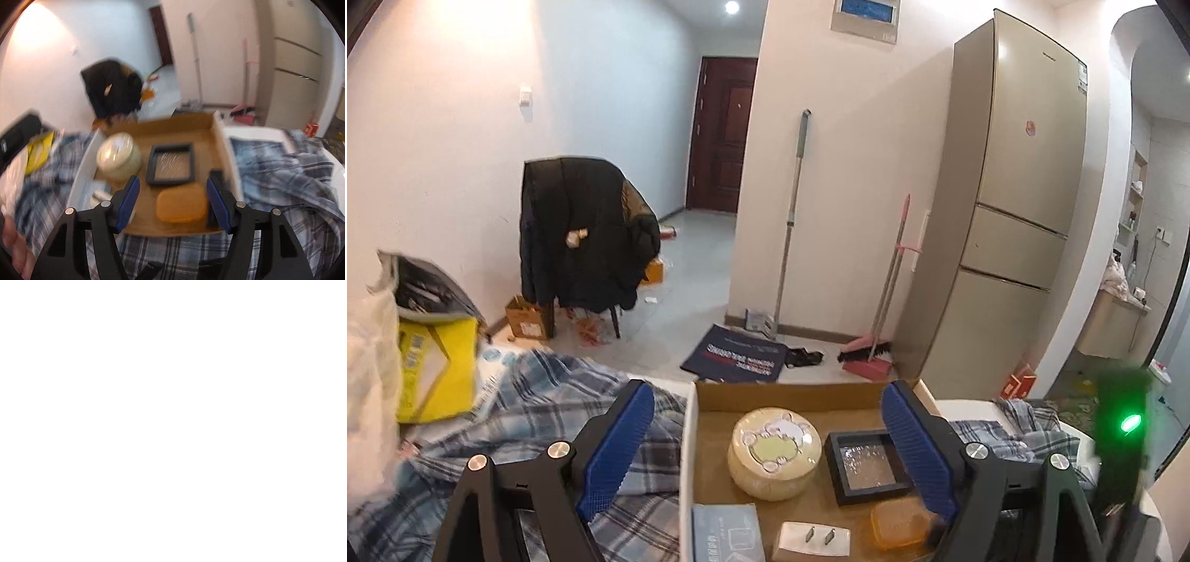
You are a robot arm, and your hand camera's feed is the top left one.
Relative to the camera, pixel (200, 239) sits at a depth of 13.1 cm.
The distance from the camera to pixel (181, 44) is 111.9 cm.
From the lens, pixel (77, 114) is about 146.3 cm away.
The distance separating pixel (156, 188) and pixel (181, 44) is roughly 146.2 cm.
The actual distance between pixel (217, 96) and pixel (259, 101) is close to 52.4 cm.
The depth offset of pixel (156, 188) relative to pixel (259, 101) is -94.8 cm.
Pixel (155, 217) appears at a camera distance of 15.9 cm.
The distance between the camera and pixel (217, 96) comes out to 145.5 cm.
